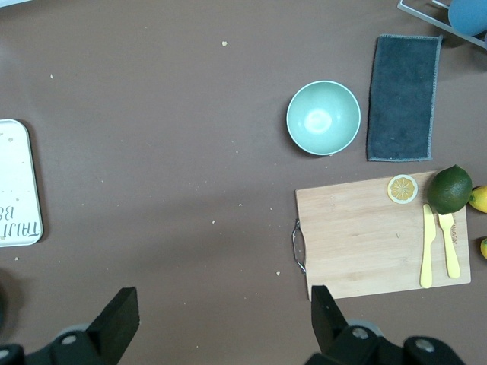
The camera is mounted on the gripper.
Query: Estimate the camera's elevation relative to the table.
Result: The camera is at 59.4 centimeters.
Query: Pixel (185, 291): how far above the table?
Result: It's 0.0 centimeters up.
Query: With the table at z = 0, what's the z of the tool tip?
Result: I'd estimate 43.7 centimeters.
